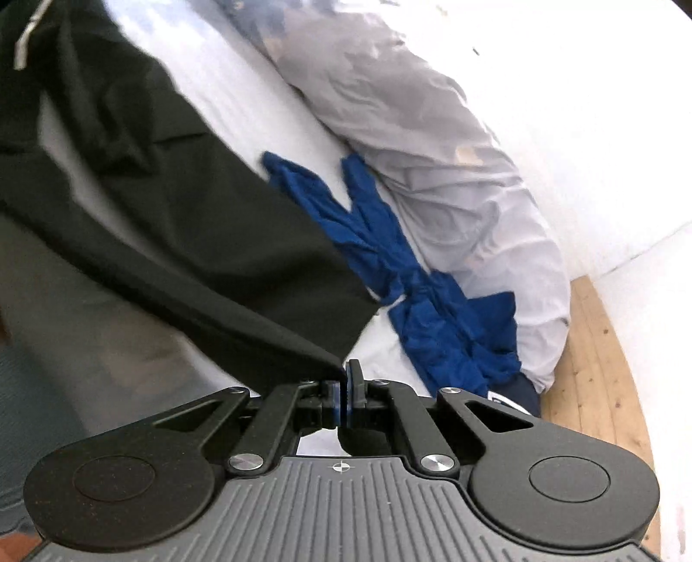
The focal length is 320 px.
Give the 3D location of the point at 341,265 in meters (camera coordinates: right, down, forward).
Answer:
(-0.001, -0.038, 0.502)

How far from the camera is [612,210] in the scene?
1.02 m

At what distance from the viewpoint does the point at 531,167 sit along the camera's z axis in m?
1.14

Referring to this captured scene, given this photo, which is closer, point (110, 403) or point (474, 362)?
point (110, 403)

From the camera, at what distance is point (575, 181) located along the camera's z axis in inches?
41.82

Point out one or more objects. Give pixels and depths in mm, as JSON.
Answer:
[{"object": "rumpled grey quilt", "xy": [454, 182], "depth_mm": 759}, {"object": "black garment", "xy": [164, 208], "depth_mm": 324}, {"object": "crumpled blue garment", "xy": [437, 303], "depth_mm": 702}, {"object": "pale bed", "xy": [242, 100], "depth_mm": 547}]

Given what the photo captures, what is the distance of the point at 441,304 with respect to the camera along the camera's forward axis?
2.315 feet

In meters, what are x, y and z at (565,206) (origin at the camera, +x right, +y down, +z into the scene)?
(0.962, -0.359, 1.131)

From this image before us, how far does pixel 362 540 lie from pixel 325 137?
31.03 inches

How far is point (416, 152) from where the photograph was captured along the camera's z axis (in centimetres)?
73.8

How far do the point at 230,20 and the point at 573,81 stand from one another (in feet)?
4.24

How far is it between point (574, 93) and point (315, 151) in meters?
1.16

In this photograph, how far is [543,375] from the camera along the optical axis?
0.74m

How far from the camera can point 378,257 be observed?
22.98 inches

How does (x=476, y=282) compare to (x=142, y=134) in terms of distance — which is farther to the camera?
(x=476, y=282)

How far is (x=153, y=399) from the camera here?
25.6 cm

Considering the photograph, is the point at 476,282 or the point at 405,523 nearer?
the point at 405,523

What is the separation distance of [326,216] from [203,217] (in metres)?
0.24
